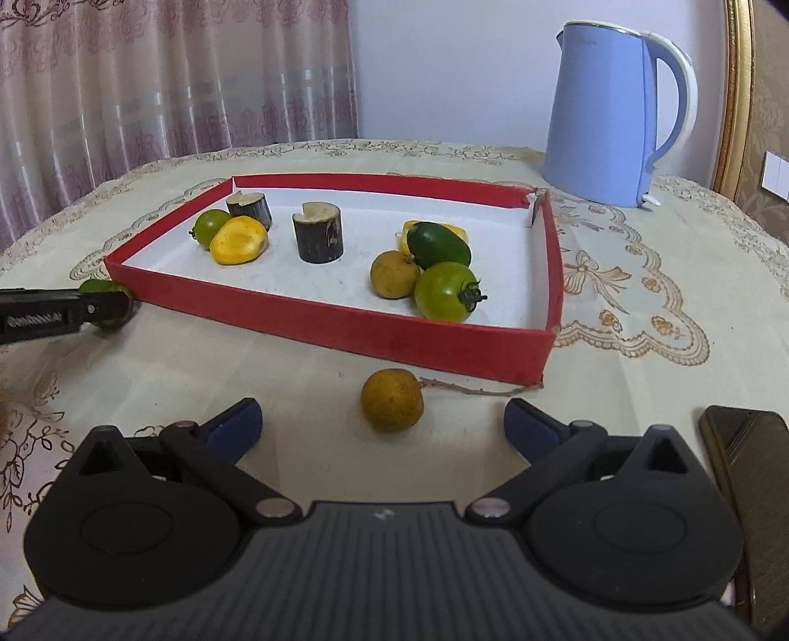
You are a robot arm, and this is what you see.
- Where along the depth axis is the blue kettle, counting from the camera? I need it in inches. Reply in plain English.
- Depth: 12.7 inches.
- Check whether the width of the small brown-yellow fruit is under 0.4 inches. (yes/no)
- no
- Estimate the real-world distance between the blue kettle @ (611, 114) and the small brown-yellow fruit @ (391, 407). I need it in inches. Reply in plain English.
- I'd say 16.5 inches.
